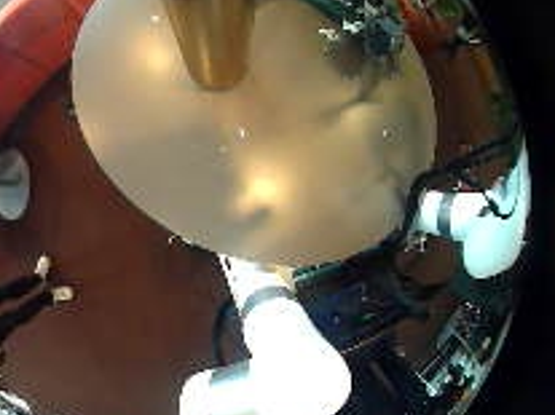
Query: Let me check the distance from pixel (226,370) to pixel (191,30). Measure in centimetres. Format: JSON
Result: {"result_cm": 34.8}
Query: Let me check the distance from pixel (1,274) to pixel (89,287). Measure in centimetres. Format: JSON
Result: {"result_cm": 120.9}
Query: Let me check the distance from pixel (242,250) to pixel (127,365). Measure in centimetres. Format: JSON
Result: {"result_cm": 163.4}
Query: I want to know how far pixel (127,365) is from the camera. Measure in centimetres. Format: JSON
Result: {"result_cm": 98.3}
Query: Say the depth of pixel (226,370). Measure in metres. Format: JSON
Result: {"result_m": 0.163}
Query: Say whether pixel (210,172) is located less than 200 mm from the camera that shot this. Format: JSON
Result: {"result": false}
